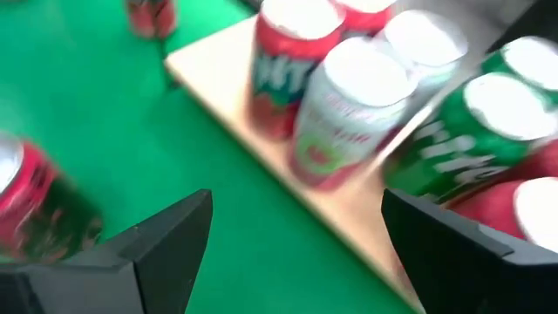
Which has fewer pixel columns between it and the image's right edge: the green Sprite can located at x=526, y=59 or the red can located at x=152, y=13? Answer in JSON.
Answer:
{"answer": "the green Sprite can"}
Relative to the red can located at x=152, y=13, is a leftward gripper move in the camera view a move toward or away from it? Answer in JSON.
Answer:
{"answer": "toward"}
